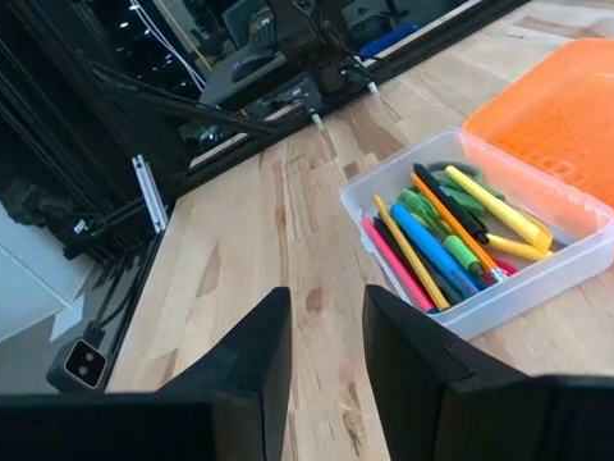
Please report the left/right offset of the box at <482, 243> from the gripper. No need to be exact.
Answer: 5in to the right
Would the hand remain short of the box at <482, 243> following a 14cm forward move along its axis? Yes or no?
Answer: yes
